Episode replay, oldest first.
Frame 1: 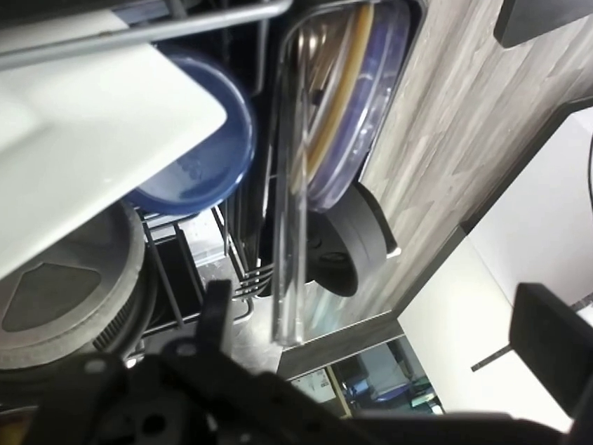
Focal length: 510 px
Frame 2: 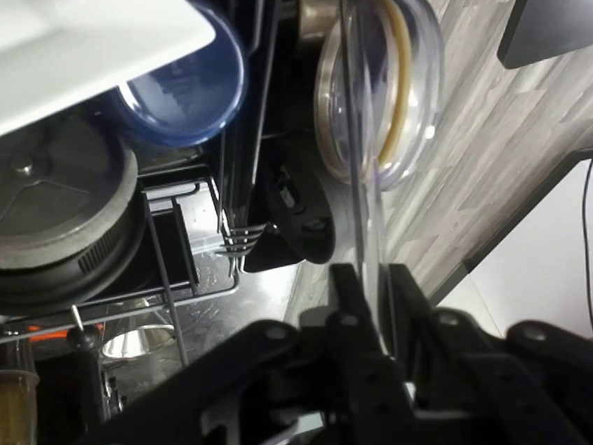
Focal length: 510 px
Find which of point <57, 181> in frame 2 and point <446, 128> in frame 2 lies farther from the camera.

Point <446, 128> in frame 2.

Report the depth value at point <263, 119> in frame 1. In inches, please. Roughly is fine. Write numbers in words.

Nine inches.

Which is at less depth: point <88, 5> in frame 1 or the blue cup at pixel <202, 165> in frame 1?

Point <88, 5> in frame 1.

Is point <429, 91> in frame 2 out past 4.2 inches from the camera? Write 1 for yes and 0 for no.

1

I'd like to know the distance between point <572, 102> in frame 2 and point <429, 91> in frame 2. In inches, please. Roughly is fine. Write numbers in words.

One hundred twelve inches.

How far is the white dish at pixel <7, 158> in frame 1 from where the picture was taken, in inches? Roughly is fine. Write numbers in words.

Six inches.

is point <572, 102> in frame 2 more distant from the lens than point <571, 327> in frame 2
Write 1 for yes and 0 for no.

0

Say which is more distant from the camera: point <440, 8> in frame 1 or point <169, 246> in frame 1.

Point <440, 8> in frame 1.

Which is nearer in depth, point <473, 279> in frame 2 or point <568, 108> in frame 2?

Point <568, 108> in frame 2.

